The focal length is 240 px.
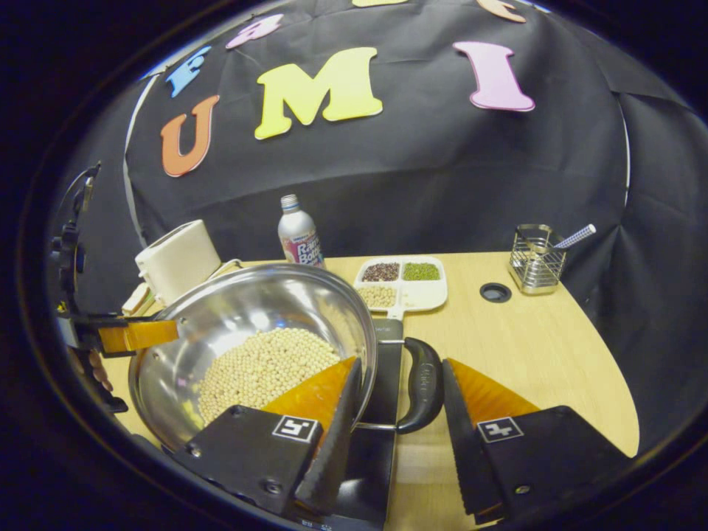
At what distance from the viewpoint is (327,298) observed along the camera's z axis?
0.782ft

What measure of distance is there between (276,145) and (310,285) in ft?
1.768

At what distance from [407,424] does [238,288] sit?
0.881 ft

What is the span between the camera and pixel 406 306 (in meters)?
0.336

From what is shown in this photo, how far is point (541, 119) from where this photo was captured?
0.330 meters

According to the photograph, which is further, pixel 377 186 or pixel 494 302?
pixel 377 186

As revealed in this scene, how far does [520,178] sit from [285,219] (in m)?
0.538

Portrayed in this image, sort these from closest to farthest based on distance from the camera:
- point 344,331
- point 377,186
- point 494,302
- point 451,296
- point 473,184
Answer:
1. point 344,331
2. point 494,302
3. point 451,296
4. point 473,184
5. point 377,186

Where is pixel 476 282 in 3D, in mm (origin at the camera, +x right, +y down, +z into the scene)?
(205, 33, 360)

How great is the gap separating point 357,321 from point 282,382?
0.346 ft

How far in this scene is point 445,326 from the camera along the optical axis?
293 mm

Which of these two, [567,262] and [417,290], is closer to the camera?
[417,290]

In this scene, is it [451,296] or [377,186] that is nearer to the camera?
[451,296]

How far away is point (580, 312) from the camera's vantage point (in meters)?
0.226

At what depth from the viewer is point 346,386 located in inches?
4.20

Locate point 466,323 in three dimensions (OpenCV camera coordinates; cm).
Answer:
(14.9, 9.0, 28.7)

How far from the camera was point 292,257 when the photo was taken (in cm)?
39.0

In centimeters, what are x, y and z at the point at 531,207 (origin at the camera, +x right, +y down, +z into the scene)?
(44.2, -17.5, 46.5)

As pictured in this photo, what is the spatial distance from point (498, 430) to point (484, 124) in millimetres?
616

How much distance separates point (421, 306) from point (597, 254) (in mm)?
654

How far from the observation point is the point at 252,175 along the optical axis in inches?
24.55

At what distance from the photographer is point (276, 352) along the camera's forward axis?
234 mm

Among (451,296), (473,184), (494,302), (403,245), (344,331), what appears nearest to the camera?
(344,331)
